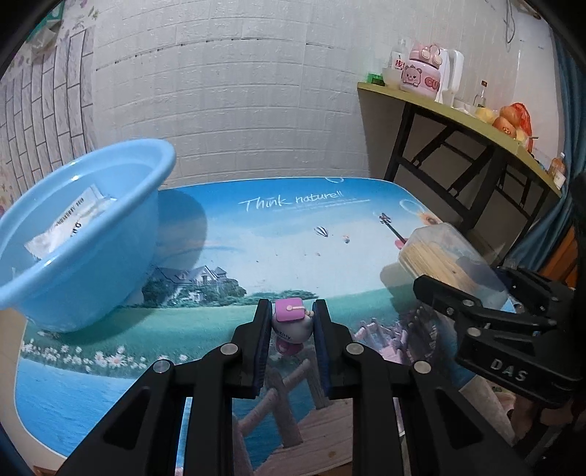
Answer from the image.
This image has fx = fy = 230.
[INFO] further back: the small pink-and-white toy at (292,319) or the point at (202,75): The point at (202,75)
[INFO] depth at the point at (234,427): 100 mm
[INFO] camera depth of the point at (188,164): 672 mm
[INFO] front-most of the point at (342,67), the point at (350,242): The point at (350,242)
